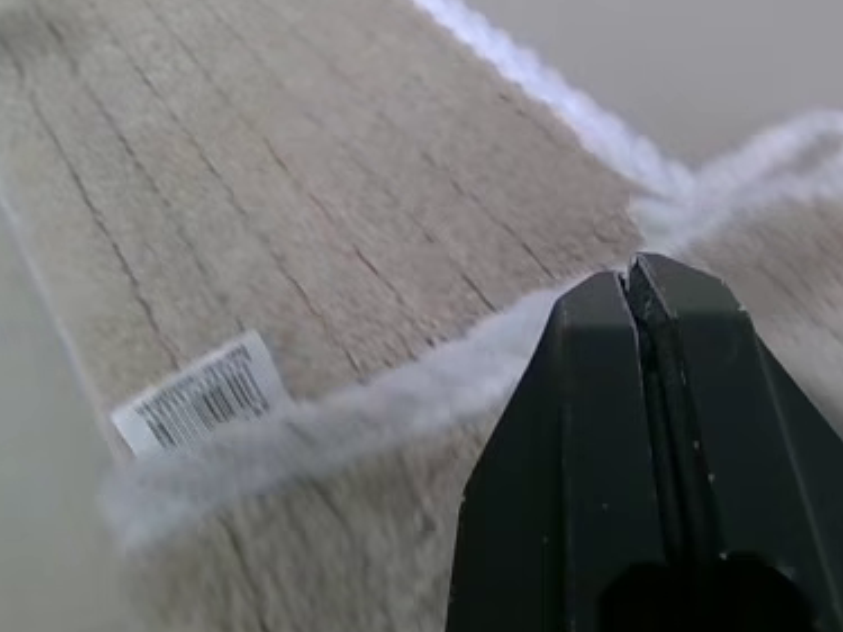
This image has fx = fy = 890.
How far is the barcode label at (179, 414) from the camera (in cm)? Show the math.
Real size ≈ 2.1 cm
Edge pixels: (127, 444), (272, 363)
Size in pixels = √((272 - 127)² + (444 - 363)²) = 166 px
Distance from the camera = focal length · real size / size in pixels = 890 · 2.1 / 166 = 11.3 cm
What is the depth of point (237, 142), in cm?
16.1
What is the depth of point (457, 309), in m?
0.122
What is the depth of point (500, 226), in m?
0.136
